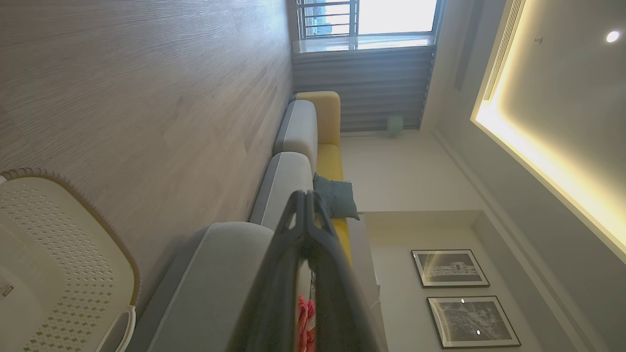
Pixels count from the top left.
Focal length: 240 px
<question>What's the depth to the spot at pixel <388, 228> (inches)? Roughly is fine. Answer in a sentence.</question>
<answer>Along the camera's viewing axis, the spot at pixel <388, 228> is 103 in out.</answer>
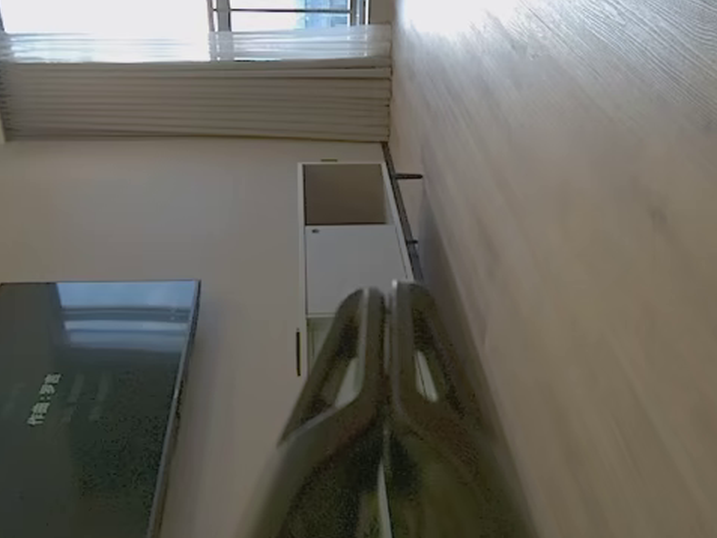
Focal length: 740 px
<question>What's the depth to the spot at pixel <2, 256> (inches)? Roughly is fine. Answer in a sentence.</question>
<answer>Along the camera's viewing axis, the spot at pixel <2, 256> is 117 in out.</answer>
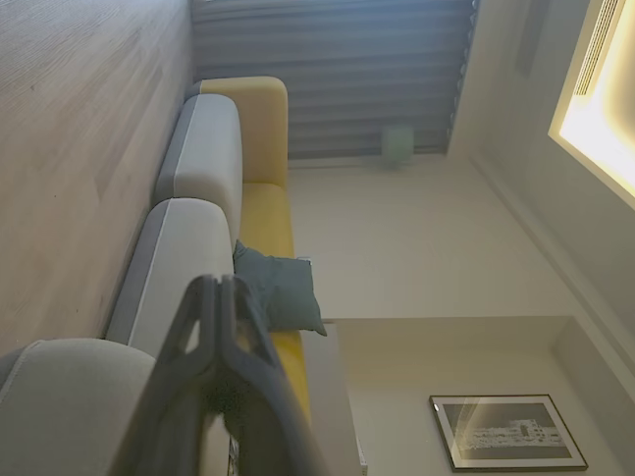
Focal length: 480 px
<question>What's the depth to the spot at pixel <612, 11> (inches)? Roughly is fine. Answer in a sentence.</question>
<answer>Along the camera's viewing axis, the spot at pixel <612, 11> is 117 in out.</answer>
